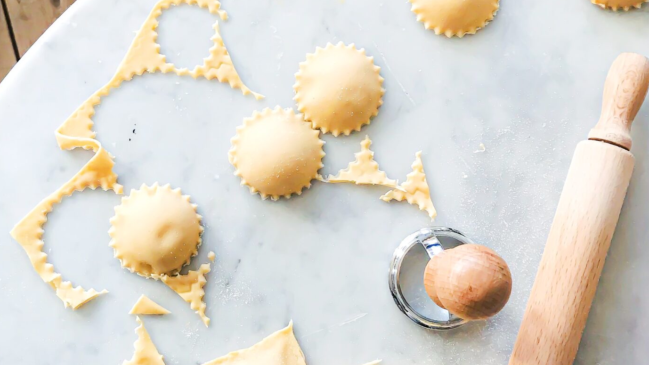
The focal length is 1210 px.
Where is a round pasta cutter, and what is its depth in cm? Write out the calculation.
Position in the image: (447, 279)
Opposite edges: (389, 268), (510, 290)
Apparent size = sqrt((510 - 389)^2 + (290 - 268)^2) = 123 px
Actual size: about 7.8 cm
Distance = focal length * actual size / apparent size = 1210 * 7.8 / 123 = 76.7 cm
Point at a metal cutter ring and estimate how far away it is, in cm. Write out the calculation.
Position in the image: (432, 251)
Opposite edges: (419, 324), (425, 229)
Apparent size = sqrt((425 - 419)^2 + (324 - 229)^2) = 95 px
Actual size: about 6.6 cm
Distance = focal length * actual size / apparent size = 1210 * 6.6 / 95 = 84.1 cm
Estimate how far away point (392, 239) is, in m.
0.84
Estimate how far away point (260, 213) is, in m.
0.84
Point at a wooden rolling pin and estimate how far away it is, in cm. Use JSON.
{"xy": [548, 337], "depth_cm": 79.7}
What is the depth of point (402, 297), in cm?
82.4
